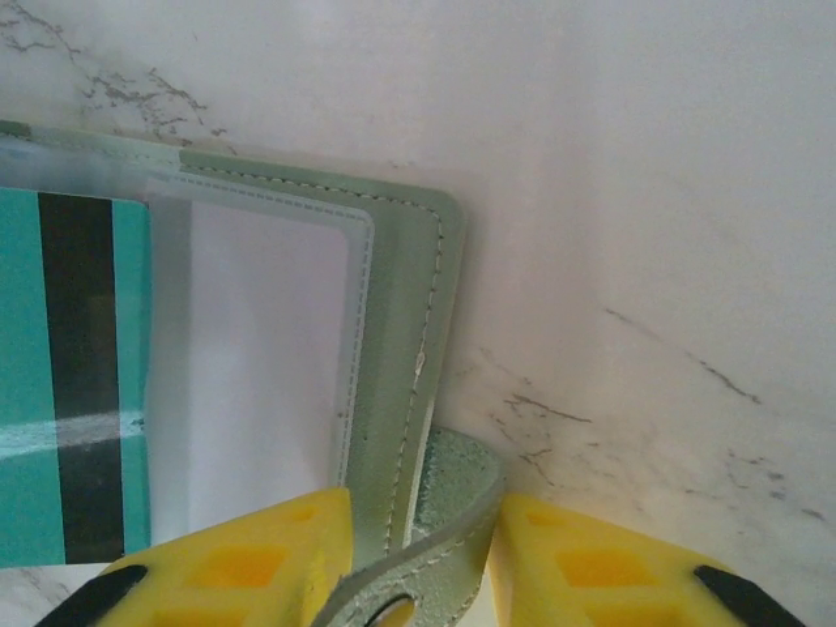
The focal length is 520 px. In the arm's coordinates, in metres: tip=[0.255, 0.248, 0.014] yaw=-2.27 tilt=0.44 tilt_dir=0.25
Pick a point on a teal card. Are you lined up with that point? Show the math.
Teal card: at (65, 392)
Spot straight below the gripper: (421, 516)
Gap right in the image ≈ -0.080 m
Gap up in the image ≈ 0.016 m
Image right, in the arm's axes = (cos(yaw), sin(yaw)) = (cos(-2.27), sin(-2.27)) = (-0.644, -0.765)
Image up, in the arm's axes = (-sin(yaw), cos(yaw)) = (0.765, -0.644)
Move = gap right * image right + gap up * image up = -0.080 * (-0.644, -0.765) + 0.016 * (0.765, -0.644) = (0.064, 0.051) m
Target = tip + move = (0.255, 0.248) + (0.064, 0.051) = (0.319, 0.299) m
Distance to move = sqrt(0.064^2 + 0.051^2) = 0.082 m
Lined up (within 0.02 m)? 0.082 >= 0.02, so no
